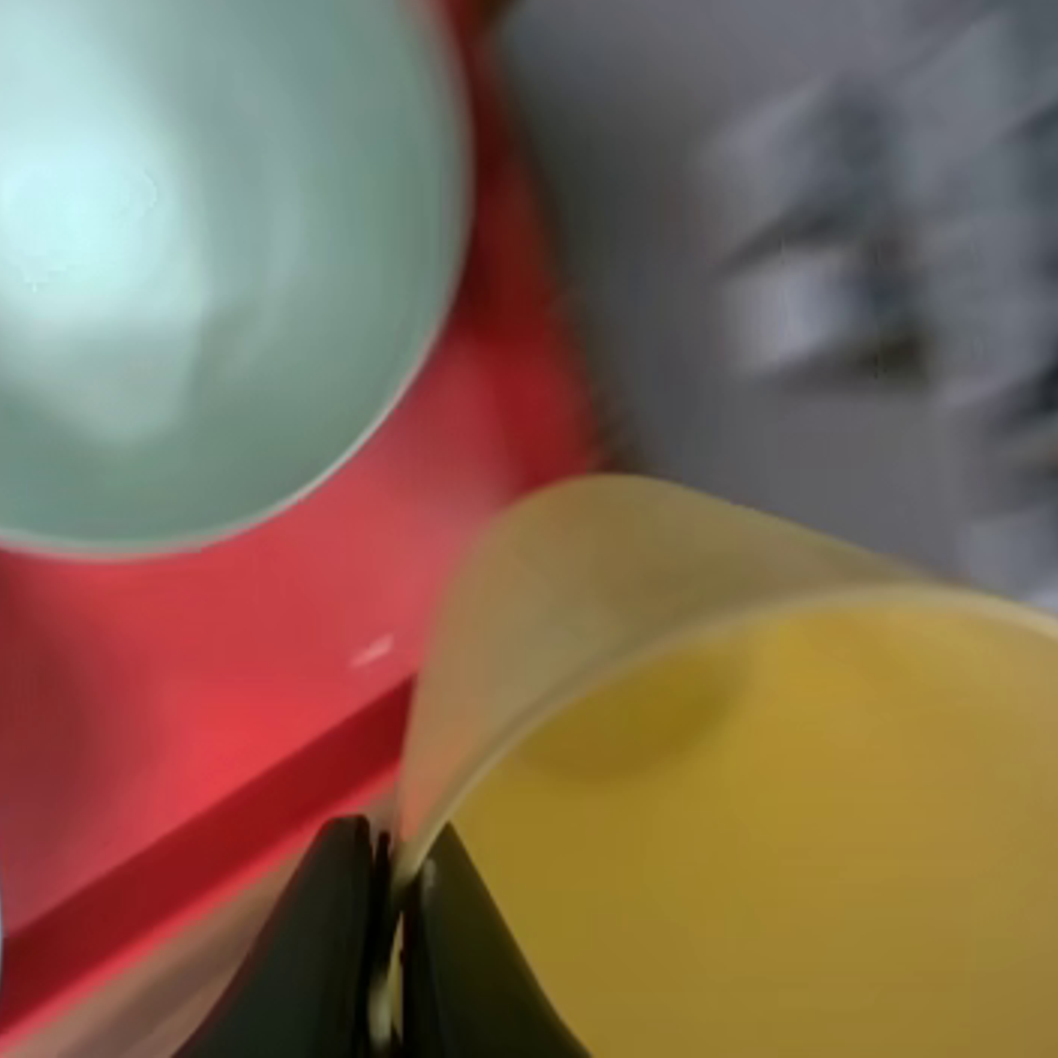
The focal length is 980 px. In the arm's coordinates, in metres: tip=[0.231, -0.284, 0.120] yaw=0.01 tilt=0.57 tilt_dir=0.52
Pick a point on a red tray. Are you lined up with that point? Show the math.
Red tray: at (157, 701)
Spot straight below the gripper: (97, 578)
Error right in the picture ≈ 0.012 m
Error up in the picture ≈ -0.030 m
Picture right, in the arm's axes = (cos(yaw), sin(yaw)) = (cos(0.01), sin(0.01)) = (1.000, 0.010)
Picture up, in the arm's axes = (-sin(yaw), cos(yaw)) = (-0.010, 1.000)
Move = error right × picture right + error up × picture up = 0.012 × (1.000, 0.010) + (-0.030) × (-0.010, 1.000) = (0.012, -0.030) m
New position = tip + move = (0.231, -0.284) + (0.012, -0.030) = (0.243, -0.314) m
Length of the move = √(0.012² + (-0.030)²) = 0.032 m
Lined up (within 0.02 m)? 0.032 ≥ 0.02, so no
